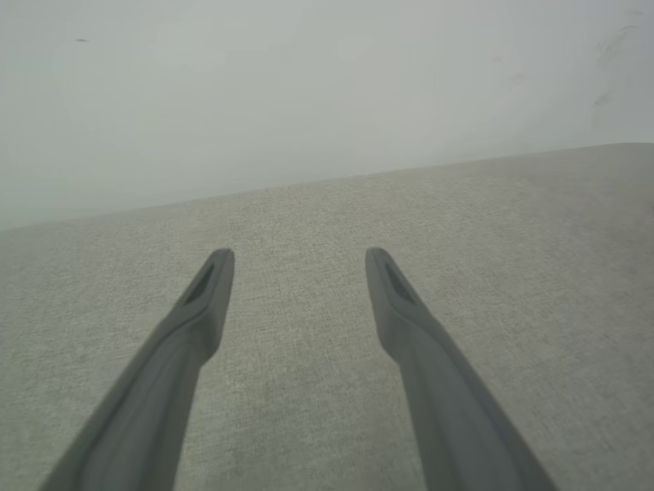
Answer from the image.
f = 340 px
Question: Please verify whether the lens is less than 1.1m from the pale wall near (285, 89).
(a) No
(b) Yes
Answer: b

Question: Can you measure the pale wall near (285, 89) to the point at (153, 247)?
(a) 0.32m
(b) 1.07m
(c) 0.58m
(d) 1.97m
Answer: a

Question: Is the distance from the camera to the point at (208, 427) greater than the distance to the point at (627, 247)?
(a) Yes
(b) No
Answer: b

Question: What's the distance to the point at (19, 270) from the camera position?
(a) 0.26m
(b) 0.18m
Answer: a

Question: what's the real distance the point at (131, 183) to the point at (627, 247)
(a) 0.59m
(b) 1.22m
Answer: a

